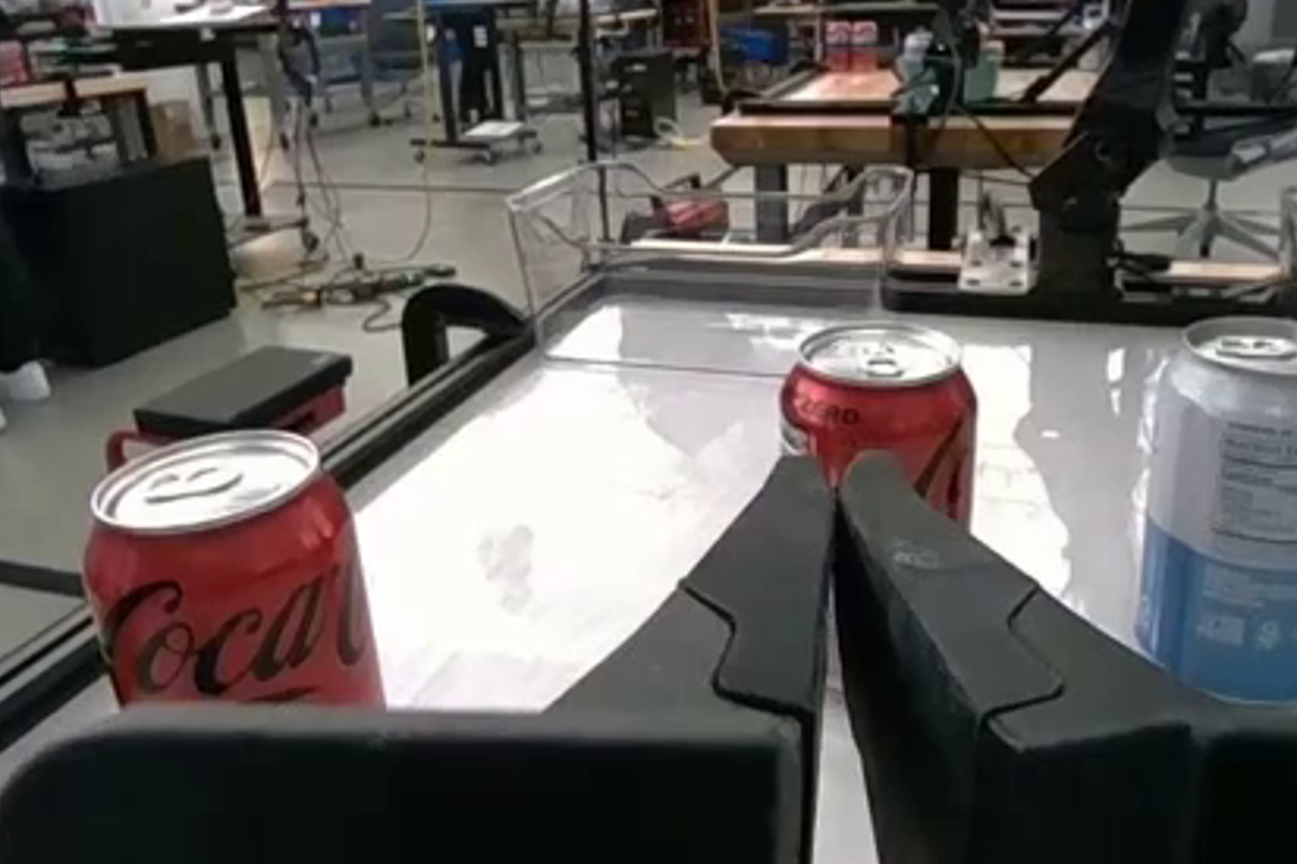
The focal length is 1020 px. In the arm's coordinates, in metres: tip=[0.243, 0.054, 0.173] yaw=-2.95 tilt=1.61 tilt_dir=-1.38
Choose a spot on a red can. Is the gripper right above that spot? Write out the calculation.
Red can: at (218, 560)
Going straight down, the gripper lands: below the image
Gap right in the image ≈ -0.144 m
Gap up in the image ≈ 0.121 m
Image right, in the arm's axes = (cos(yaw), sin(yaw)) = (cos(-2.95), sin(-2.95)) = (-0.982, -0.190)
Image up, in the arm's axes = (-sin(yaw), cos(yaw)) = (0.190, -0.982)
Move = gap right · image right + gap up · image up = -0.144 · (-0.982, -0.190) + 0.121 · (0.190, -0.982) = (0.164, -0.091) m
Target = tip + move = (0.243, 0.054) + (0.164, -0.091) = (0.407, -0.037) m
Distance to move = √(0.164² + (-0.091)²) = 0.188 m
Lined up (within 0.02 m)? 0.188 ≥ 0.02, so no
